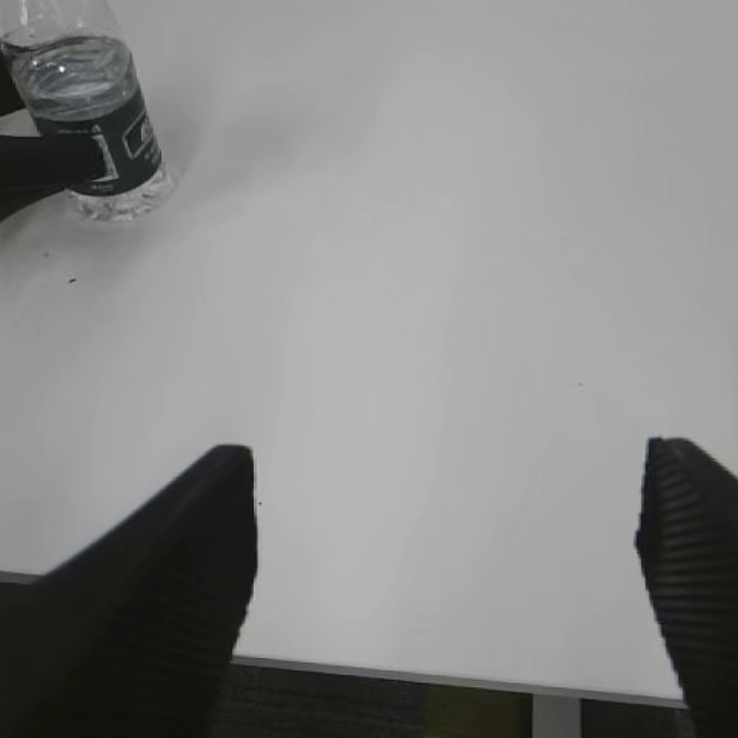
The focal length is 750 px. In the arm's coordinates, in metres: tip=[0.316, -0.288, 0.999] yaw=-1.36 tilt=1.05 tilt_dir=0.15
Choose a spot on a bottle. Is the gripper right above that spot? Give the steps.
Bottle: at (69, 60)
Going straight down, the gripper lands at: (383, 734)
Offset right in the picture ≈ -0.169 m
Offset up in the picture ≈ 0.284 m
Picture right, in the arm's axes = (cos(yaw), sin(yaw)) = (cos(-1.36), sin(-1.36)) = (0.209, -0.978)
Picture up, in the arm's axes = (-sin(yaw), cos(yaw)) = (0.978, 0.209)
Move = offset right × picture right + offset up × picture up = -0.169 × (0.209, -0.978) + 0.284 × (0.978, 0.209) = (0.242, 0.225) m
New position = tip + move = (0.316, -0.288) + (0.242, 0.225) = (0.558, -0.063) m
Distance to move = √(0.242² + 0.225²) = 0.330 m
Lined up (within 0.02 m)? 0.330 ≥ 0.02, so no
